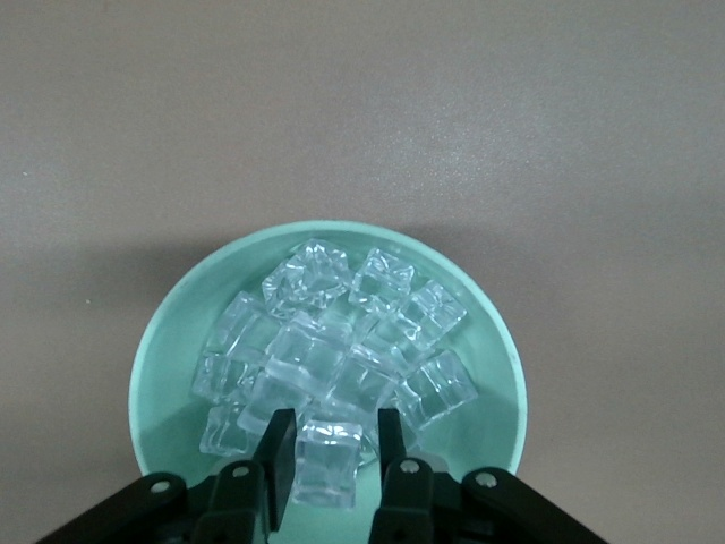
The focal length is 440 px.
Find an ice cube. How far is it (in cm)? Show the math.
Location: (438, 385)
Endpoints: (419, 369), (445, 412)
Apparent size = sqrt((445 - 419)^2 + (412 - 369)^2) = 50 px
Real size: about 1.9 cm
Depth = focal length * real size / apparent size = 440 * 1.9 / 50 = 16.7 cm
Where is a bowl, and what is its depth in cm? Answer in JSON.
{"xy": [482, 435], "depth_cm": 16.1}
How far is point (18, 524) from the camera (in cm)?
21.2
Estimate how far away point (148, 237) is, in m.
0.194
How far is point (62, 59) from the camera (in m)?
0.183
